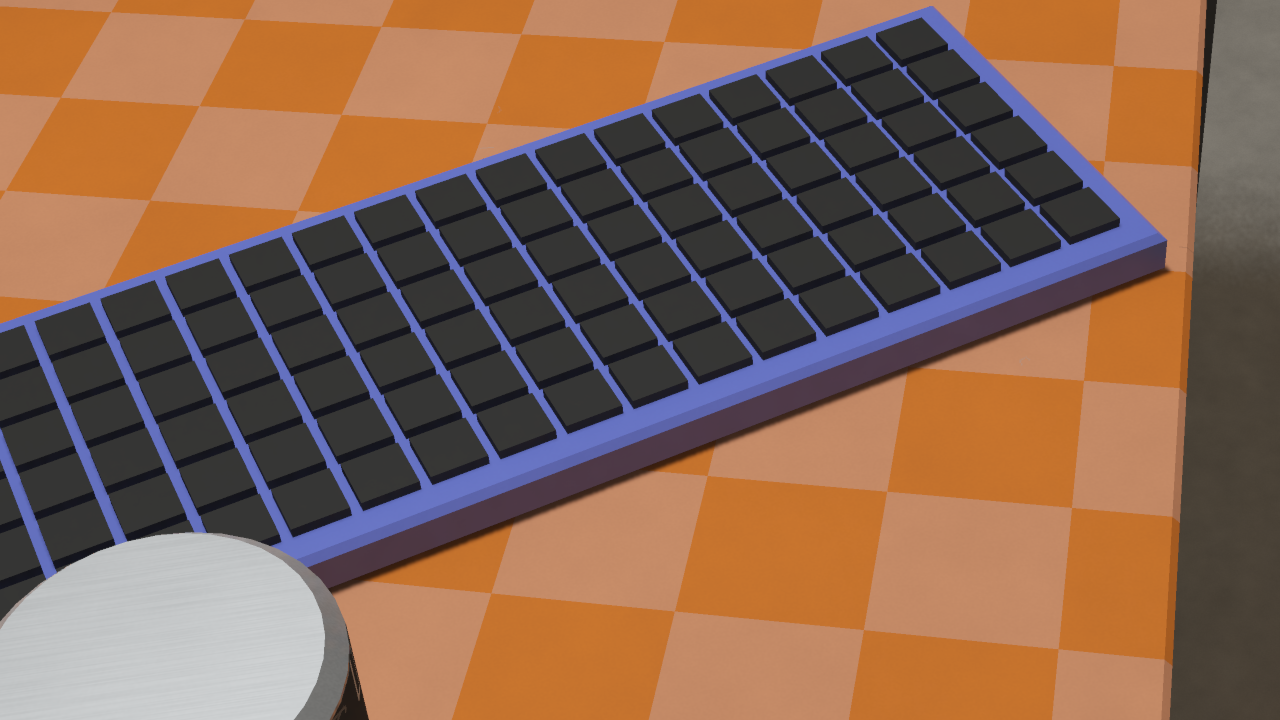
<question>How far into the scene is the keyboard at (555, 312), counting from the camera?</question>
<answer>approximately 67.4 centimetres</answer>
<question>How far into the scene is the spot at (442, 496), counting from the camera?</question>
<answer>approximately 63.0 centimetres</answer>
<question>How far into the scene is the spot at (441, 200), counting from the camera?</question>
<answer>approximately 71.3 centimetres</answer>
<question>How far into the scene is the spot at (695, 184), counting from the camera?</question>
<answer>approximately 70.9 centimetres</answer>
